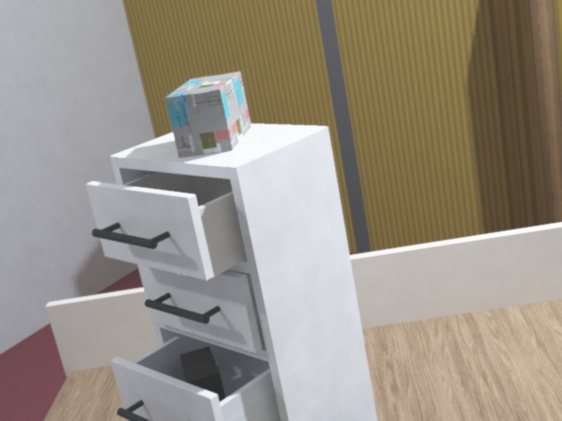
**Question:** Which one's further back, point <378, 389> or point <14, 338>?
**Answer:** point <14, 338>

**Question:** Which one's further back, point <227, 218> or point <190, 334>?
**Answer:** point <190, 334>

**Question:** Which one's further back, point <327, 338> or point <271, 53>?
**Answer:** point <271, 53>

**Question:** Which one's further back, point <136, 138> or the box seen at <209, 114>?
**Answer:** point <136, 138>

**Question:** How far apart, point to point, are the box seen at <209, 114> and point <327, 338>?
**Answer:** 0.34 m

**Question:** How far do you reckon point <271, 53> is from point <227, 218>?
**Answer:** 3.15 m

